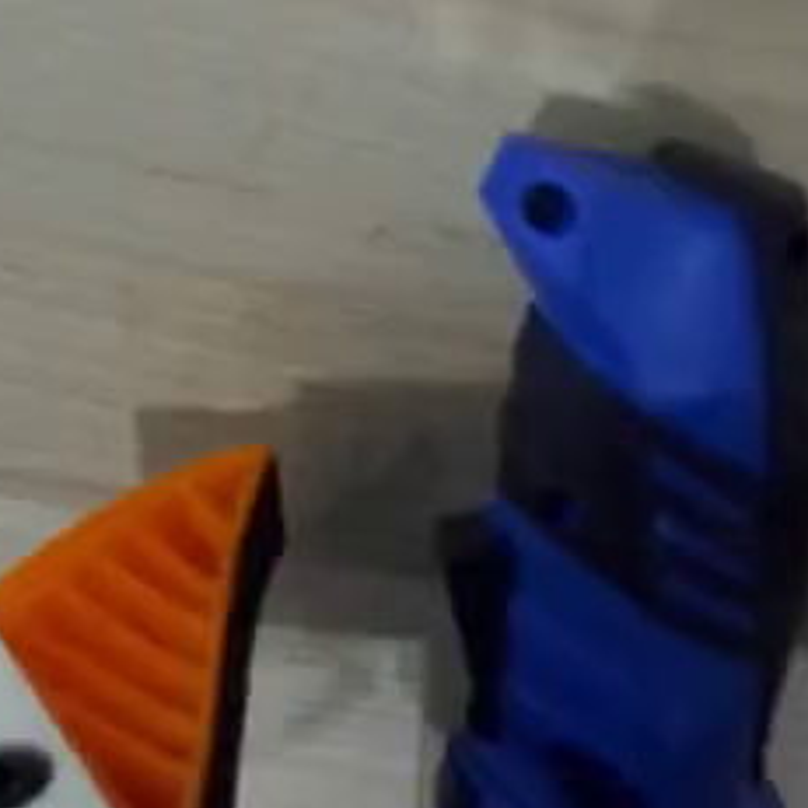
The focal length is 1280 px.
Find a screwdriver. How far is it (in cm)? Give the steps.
Pixel: (631, 582)
Edges: (449, 591), (797, 630)
Span in the image = sqrt((797 - 449)^2 + (630 - 591)^2) = 350 px
Actual span: about 5.3 cm
Distance = focal length * actual span / span in the image = 1280 * 5.3 / 350 = 19.4 cm
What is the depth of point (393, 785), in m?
0.25
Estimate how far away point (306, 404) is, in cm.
21.6
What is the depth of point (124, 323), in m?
0.21
